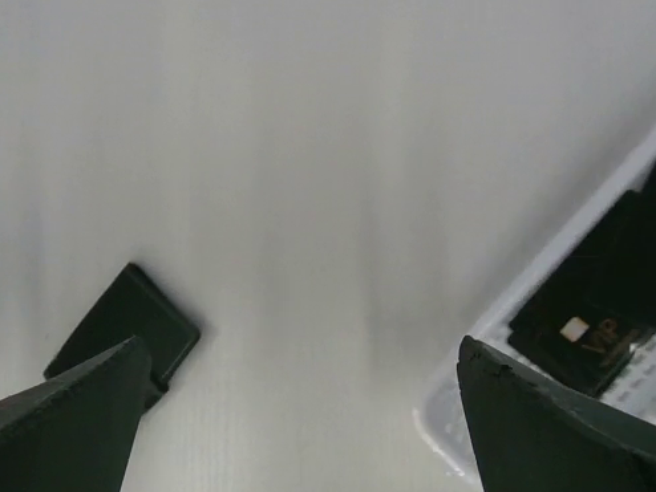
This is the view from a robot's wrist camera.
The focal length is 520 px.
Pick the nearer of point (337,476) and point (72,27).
Point (337,476) is closest.

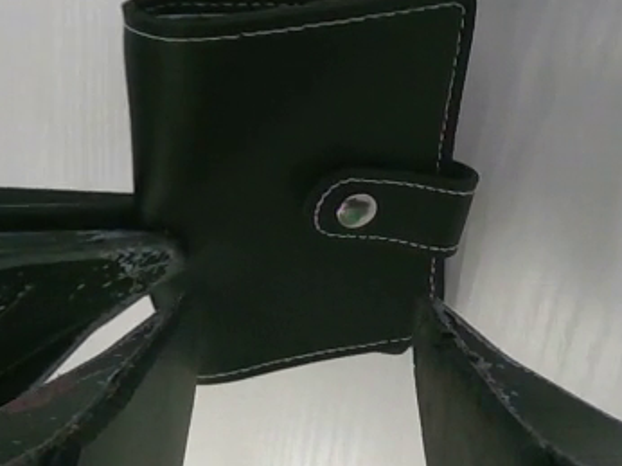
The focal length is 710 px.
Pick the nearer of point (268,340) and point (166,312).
Point (166,312) is closest.

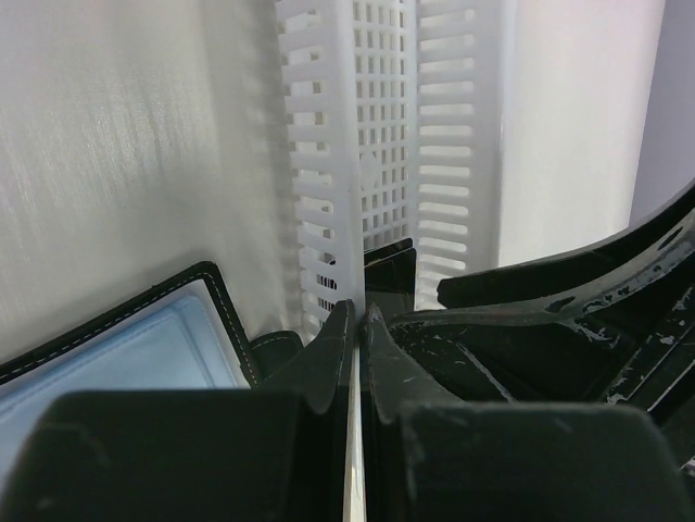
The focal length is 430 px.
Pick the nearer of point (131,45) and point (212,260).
Point (131,45) is closest.

